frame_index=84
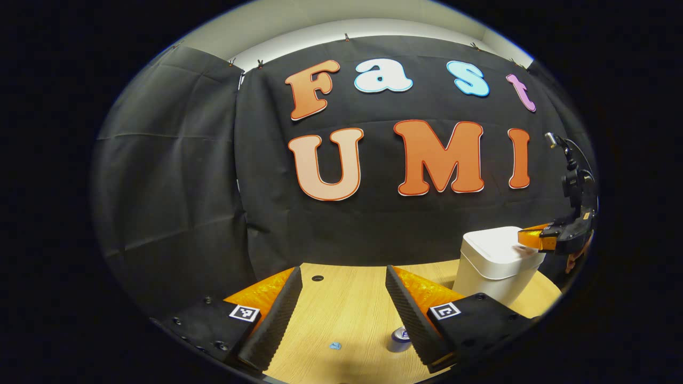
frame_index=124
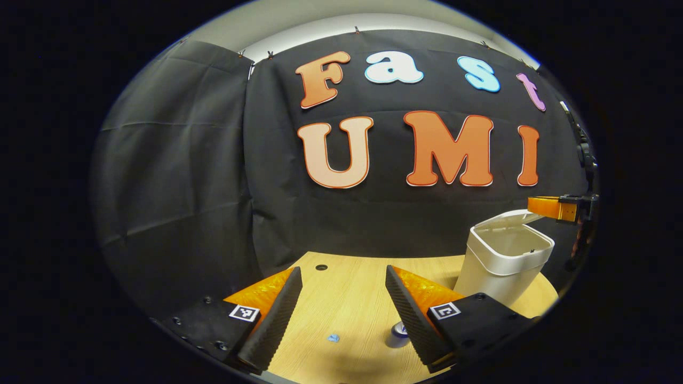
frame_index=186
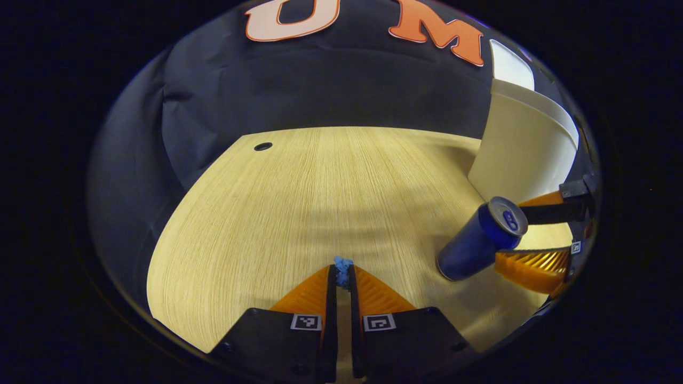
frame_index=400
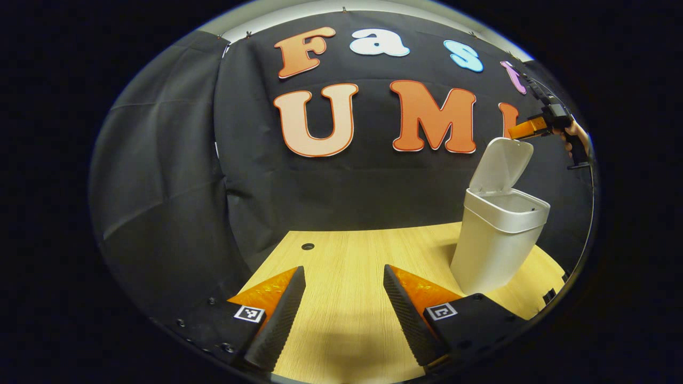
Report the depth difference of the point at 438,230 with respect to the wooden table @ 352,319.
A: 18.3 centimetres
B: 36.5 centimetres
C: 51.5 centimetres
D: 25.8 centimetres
B

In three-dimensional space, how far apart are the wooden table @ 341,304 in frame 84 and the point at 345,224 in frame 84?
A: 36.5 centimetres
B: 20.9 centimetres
A

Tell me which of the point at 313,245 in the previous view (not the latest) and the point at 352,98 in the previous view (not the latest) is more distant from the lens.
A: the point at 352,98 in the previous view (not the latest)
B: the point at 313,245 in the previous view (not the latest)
A

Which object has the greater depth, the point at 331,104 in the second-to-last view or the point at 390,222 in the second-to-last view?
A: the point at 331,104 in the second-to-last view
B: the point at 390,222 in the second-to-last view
A

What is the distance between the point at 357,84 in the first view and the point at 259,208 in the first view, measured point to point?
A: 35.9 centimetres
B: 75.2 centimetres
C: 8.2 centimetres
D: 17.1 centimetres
B

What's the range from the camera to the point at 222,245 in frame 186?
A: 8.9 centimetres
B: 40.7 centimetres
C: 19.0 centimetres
C

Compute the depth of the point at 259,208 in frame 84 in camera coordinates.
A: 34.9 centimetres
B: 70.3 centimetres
B

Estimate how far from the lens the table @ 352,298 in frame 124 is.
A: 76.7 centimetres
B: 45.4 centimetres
B

